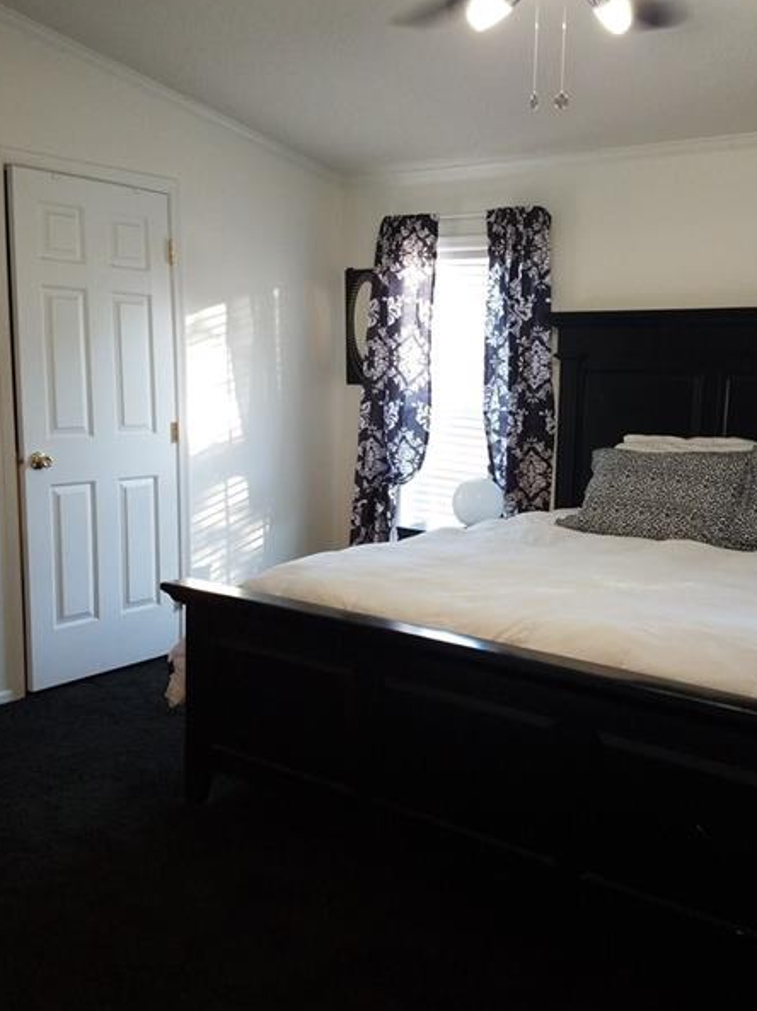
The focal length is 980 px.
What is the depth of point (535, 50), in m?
2.297
